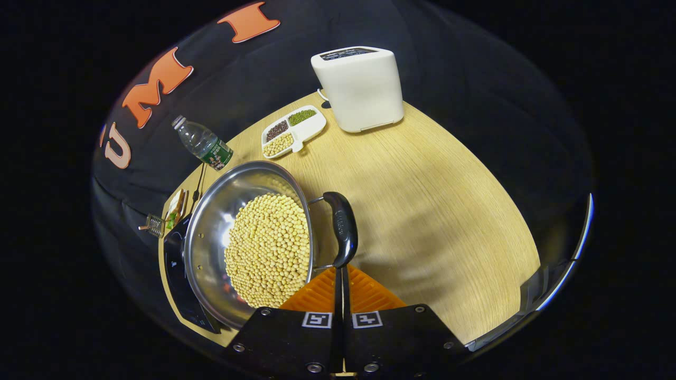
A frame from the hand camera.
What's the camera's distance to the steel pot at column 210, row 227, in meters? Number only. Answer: 0.248
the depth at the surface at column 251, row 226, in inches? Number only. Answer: 9.6
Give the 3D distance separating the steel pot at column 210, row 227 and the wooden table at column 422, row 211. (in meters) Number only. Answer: 0.354
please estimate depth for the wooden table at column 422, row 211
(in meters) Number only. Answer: 0.186
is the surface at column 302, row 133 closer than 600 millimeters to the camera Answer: Yes.
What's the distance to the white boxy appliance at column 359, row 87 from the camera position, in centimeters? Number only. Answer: 19.3
